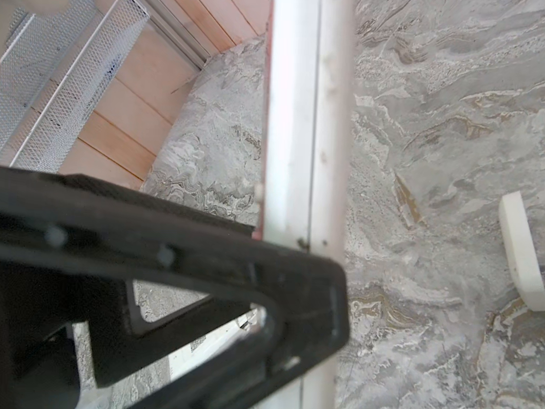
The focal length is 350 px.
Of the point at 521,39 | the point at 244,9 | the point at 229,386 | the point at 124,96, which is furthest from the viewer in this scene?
the point at 124,96

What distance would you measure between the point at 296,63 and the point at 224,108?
52.6cm

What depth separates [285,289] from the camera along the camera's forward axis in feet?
0.215

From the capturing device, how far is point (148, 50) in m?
0.729

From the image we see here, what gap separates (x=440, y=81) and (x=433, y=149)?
6.6 centimetres

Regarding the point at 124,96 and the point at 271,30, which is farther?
the point at 124,96

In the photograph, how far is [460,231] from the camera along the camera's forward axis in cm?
23.1

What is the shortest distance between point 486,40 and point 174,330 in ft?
1.053

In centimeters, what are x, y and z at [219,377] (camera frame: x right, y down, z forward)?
(-0.9, 2.9, 6.2)

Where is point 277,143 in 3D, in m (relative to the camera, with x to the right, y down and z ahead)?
(0.001, -0.011, 0.067)

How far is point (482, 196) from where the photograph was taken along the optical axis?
23.3 centimetres

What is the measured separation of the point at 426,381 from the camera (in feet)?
0.657

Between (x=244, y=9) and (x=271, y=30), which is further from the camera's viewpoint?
(x=244, y=9)

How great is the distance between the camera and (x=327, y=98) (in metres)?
0.065

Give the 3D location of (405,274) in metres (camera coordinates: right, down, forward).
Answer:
(0.093, 0.046, 0.242)

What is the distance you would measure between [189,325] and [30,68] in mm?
615

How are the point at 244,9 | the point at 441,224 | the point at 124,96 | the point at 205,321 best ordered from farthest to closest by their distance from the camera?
the point at 124,96 > the point at 244,9 > the point at 441,224 > the point at 205,321

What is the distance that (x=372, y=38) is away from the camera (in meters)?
0.401

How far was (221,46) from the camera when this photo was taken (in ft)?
2.414

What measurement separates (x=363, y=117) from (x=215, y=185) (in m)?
0.216

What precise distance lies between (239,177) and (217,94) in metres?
0.230

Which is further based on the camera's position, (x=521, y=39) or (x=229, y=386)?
(x=521, y=39)

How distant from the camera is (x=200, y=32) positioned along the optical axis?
2.398ft
